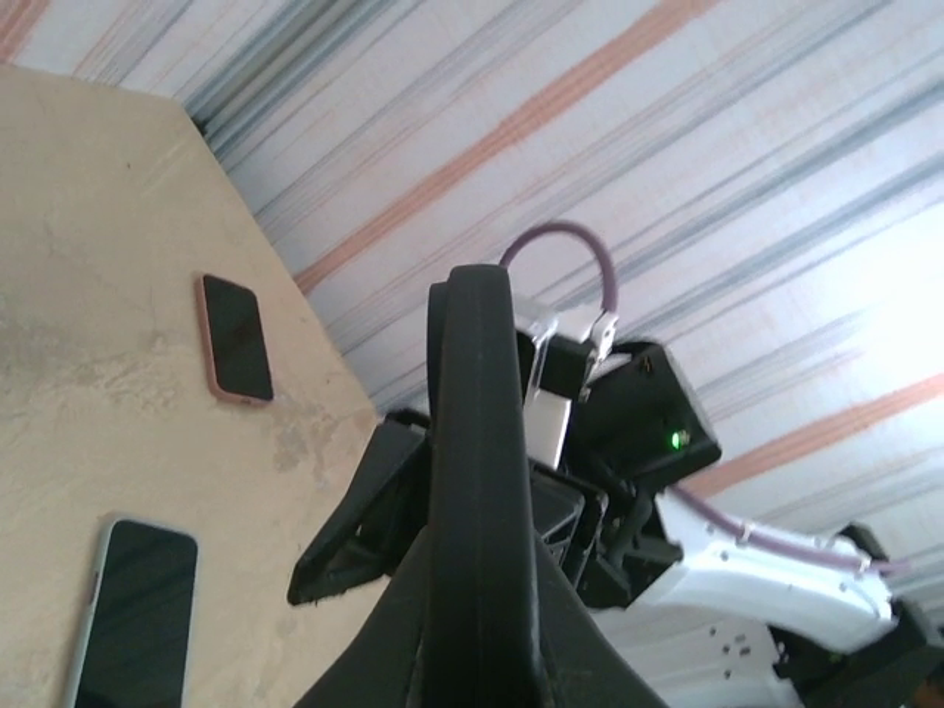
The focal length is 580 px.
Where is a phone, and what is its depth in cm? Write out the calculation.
Location: (136, 623)
Endpoints: (86, 611), (190, 622)
Apparent span = sqrt((190 - 86)^2 + (622 - 611)^2) = 105 px
Physical span ≈ 7.1 cm
Distance from the camera = focal length * physical span / apparent span = 580 * 7.1 / 105 = 39.2 cm
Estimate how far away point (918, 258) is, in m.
0.64
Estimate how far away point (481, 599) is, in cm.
6.1
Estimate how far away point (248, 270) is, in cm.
69.8
